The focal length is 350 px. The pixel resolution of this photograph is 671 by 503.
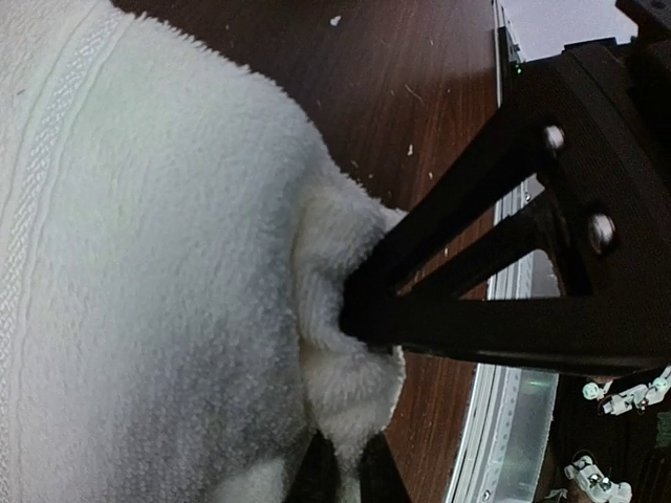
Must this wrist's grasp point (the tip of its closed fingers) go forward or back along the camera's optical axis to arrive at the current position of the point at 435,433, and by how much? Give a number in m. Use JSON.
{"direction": "forward", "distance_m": 0.072}

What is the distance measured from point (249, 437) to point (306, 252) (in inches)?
1.88

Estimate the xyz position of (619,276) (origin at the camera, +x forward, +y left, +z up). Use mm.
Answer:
(45, -44, -2)

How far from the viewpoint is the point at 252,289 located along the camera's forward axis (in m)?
0.077

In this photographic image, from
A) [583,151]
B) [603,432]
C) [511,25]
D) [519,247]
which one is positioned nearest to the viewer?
[583,151]

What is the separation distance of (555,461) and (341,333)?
0.950 meters

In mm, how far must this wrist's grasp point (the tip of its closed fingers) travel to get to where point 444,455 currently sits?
114

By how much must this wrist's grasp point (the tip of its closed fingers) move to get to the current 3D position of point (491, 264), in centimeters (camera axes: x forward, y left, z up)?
(1.0, -4.4, 5.2)

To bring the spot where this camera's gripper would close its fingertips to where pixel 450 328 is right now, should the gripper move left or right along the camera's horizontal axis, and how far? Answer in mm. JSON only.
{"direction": "right", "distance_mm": 20}

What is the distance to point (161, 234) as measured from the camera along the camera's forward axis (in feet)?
0.203

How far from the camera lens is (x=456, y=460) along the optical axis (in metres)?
0.189

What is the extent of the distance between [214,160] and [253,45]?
0.043 m

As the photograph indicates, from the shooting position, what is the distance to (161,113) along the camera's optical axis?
61 millimetres

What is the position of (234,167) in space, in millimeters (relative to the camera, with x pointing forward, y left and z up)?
(73, 24, 21)

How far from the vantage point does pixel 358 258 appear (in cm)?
8.9

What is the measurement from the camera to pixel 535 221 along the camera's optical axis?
9.7 cm

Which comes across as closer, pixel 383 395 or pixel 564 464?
pixel 383 395

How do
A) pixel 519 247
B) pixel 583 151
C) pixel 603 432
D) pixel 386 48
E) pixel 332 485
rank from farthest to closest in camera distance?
pixel 603 432 > pixel 386 48 > pixel 519 247 > pixel 332 485 > pixel 583 151

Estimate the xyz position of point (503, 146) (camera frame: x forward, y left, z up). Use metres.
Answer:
(0.066, -0.033, 0.024)

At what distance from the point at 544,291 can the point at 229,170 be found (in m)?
0.419

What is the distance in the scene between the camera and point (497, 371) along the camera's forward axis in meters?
0.246

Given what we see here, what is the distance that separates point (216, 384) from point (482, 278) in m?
0.082

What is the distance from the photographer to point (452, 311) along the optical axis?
6.9cm

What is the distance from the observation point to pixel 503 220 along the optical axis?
0.105 metres

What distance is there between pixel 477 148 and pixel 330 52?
7.1cm

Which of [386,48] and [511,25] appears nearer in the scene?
[386,48]
